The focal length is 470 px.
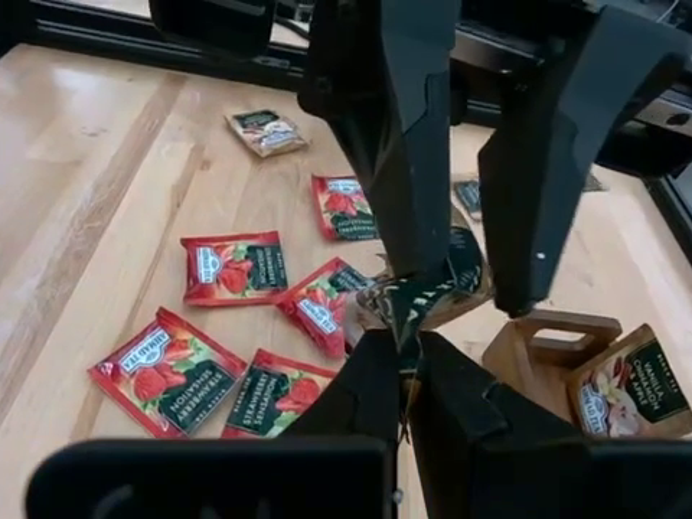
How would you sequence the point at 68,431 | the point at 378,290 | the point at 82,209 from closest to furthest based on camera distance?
the point at 378,290 → the point at 68,431 → the point at 82,209

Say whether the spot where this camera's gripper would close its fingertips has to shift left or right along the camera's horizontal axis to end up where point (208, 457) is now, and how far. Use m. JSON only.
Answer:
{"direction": "left", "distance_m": 0.023}

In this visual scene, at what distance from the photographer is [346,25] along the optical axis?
0.116 m

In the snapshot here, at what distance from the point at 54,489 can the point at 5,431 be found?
0.946ft

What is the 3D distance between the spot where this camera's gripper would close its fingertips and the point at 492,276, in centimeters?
2.7

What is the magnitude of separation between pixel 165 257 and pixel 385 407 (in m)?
0.323

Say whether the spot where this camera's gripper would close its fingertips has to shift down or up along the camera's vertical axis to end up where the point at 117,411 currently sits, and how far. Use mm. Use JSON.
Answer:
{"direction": "down", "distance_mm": 71}

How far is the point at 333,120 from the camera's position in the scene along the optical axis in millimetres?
140

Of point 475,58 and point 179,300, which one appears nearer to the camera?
point 475,58

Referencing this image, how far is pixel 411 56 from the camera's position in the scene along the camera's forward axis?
10.1 cm

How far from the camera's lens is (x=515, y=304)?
3.90 inches

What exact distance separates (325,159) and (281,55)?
6.52 inches

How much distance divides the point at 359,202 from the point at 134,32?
1.112ft

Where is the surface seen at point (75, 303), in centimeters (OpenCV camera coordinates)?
(-18.3, 3.0, 31.7)

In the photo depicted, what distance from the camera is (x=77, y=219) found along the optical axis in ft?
1.196

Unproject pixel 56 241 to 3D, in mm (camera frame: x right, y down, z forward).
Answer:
(-215, -13, 347)

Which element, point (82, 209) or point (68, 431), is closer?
point (68, 431)

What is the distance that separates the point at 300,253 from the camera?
14.93 inches

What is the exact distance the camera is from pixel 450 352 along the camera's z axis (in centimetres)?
8.7

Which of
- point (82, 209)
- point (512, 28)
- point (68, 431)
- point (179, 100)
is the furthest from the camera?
point (179, 100)

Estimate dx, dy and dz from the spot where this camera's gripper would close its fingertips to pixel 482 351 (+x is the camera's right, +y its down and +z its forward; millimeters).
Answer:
(90, 50, 238)

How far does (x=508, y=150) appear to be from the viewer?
0.127m

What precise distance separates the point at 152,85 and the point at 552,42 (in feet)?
1.553

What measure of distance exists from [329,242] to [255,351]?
117mm

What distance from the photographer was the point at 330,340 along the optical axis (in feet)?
1.059

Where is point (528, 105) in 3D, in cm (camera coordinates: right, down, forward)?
(4.9, -4.1, 12.4)
